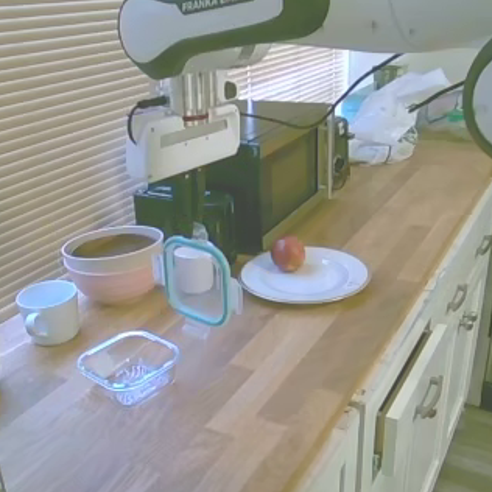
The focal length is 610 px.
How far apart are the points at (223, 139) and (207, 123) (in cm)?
3.9
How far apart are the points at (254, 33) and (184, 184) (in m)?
0.30
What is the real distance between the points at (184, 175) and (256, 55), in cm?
18.9
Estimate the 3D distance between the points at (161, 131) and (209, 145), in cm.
9.9
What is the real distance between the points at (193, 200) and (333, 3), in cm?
38.2
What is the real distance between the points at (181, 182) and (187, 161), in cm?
3.3
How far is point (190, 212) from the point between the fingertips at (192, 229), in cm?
3.5
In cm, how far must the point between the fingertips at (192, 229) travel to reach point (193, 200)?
4.8
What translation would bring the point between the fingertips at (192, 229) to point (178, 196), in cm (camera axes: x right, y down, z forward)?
-1.8, -4.2, -3.2
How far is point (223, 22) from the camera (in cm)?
55.9
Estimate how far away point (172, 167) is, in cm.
78.4
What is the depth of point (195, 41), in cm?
58.5
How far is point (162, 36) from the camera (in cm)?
60.5
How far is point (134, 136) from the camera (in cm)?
74.0
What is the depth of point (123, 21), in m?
0.63
